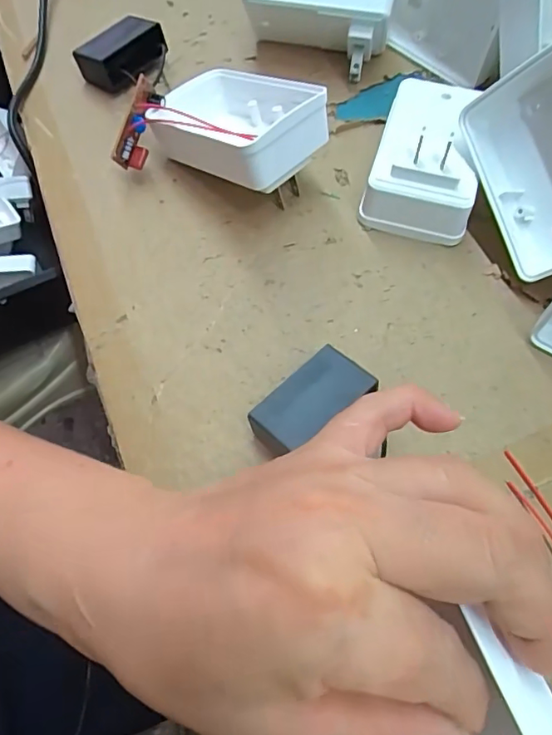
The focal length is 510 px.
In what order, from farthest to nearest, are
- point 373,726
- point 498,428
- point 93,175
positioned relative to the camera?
point 93,175, point 498,428, point 373,726

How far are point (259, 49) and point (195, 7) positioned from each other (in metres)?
0.057

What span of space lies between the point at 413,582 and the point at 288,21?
0.320 m

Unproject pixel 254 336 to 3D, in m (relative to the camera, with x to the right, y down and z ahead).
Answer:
(-0.010, -0.015, 0.243)

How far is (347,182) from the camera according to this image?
0.284 meters

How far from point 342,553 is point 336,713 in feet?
0.151

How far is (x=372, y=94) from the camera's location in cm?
31.6

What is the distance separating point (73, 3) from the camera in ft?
1.161

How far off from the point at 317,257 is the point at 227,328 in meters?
0.060

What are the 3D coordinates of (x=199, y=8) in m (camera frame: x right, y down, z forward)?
(-0.052, -0.242, 0.349)

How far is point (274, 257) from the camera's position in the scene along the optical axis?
0.263 meters

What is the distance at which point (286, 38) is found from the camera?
1.083 ft

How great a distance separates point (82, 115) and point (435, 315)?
0.239 meters

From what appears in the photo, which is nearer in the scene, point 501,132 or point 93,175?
point 501,132

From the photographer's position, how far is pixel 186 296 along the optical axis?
0.826 feet

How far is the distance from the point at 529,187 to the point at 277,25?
0.183 meters

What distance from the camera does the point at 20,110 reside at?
0.312 m

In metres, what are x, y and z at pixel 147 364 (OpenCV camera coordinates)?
(-0.059, -0.002, 0.237)

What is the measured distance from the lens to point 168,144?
274 mm

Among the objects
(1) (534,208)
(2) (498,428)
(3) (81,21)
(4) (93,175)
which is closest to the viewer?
(2) (498,428)

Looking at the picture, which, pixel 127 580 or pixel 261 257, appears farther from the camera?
pixel 261 257

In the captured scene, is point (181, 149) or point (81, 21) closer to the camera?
point (181, 149)

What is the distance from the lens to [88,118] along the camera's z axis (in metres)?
0.310
